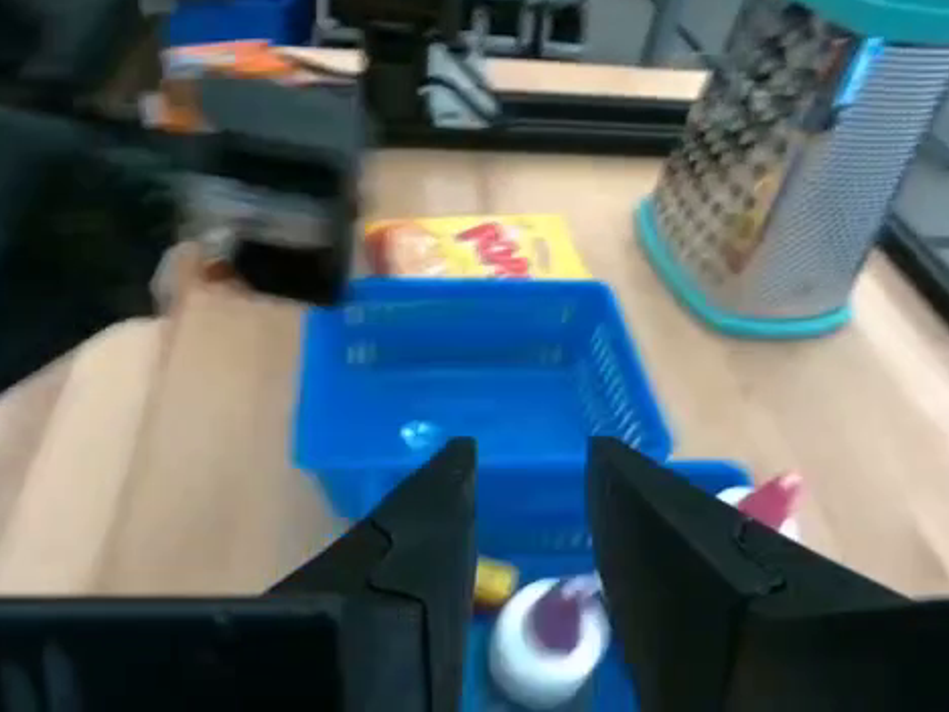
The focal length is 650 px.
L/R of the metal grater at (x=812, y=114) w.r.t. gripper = right
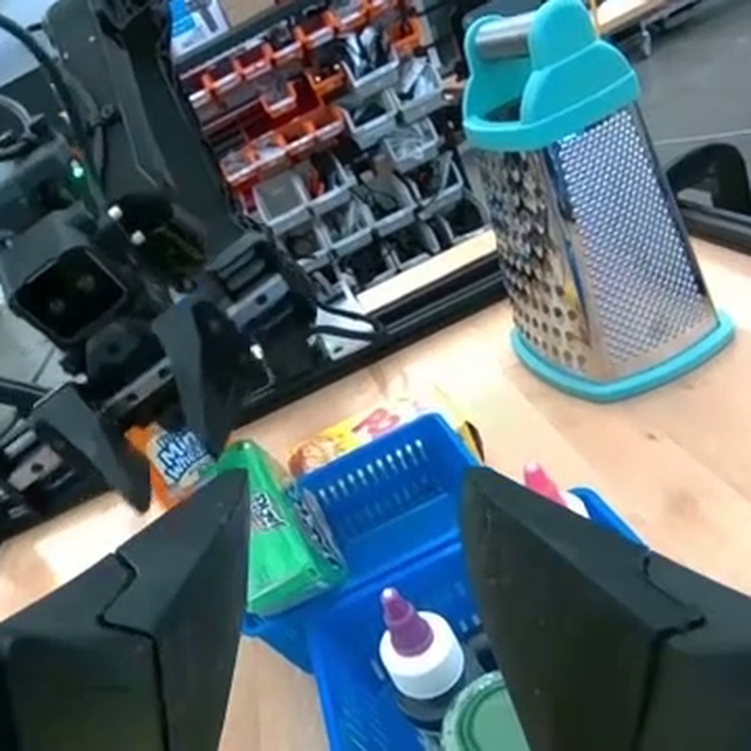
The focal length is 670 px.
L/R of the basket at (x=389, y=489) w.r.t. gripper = right
